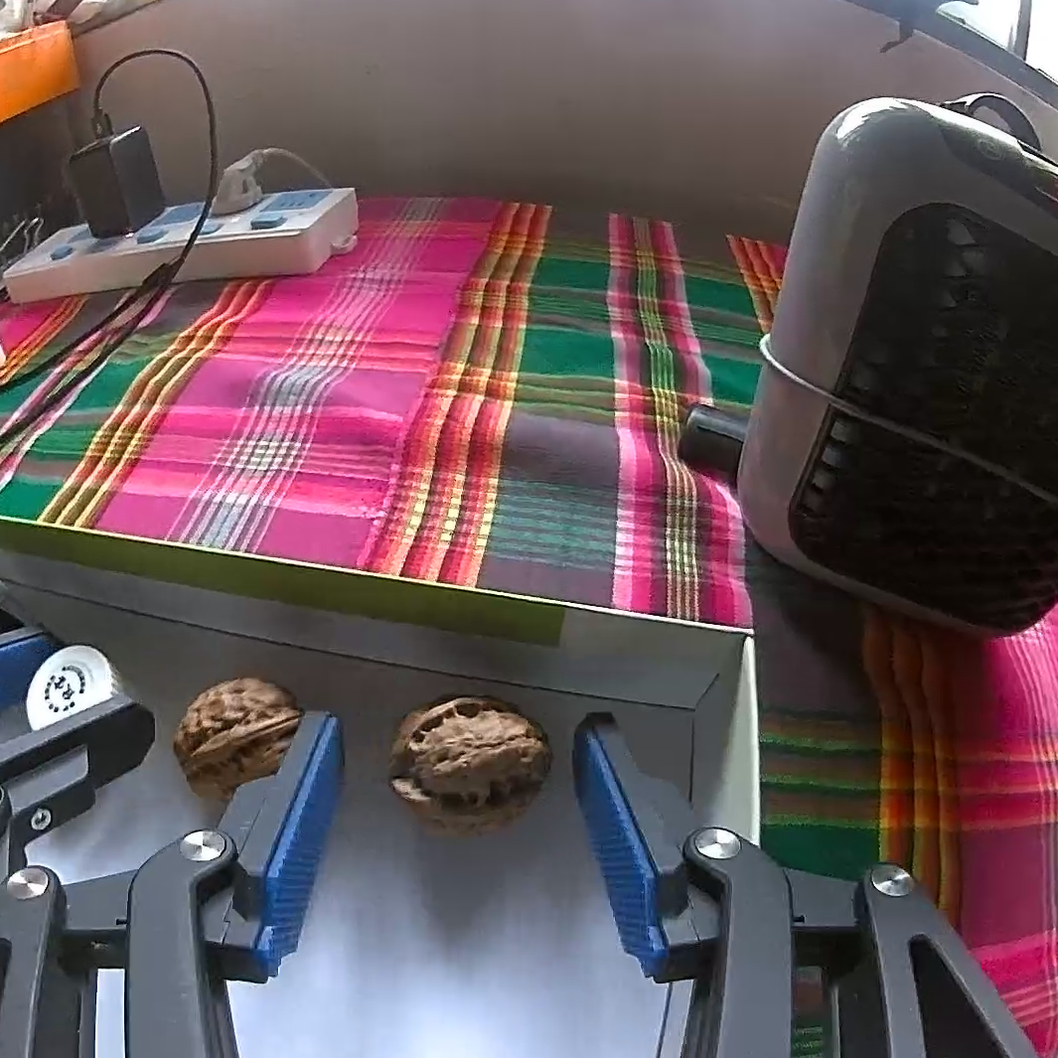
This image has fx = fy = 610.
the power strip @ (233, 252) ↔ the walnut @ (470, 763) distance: 28.8cm.
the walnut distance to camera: 10.5cm.
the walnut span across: 3.0cm.
